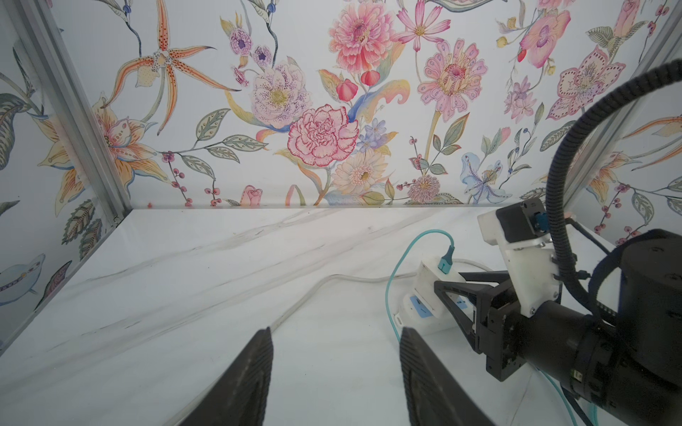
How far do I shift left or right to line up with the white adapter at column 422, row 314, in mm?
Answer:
Around 120 mm right.
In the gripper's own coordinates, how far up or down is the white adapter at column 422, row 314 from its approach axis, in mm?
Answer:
Move the gripper 190 mm down.
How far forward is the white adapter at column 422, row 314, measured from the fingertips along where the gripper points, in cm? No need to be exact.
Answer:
17 cm from the fingertips.
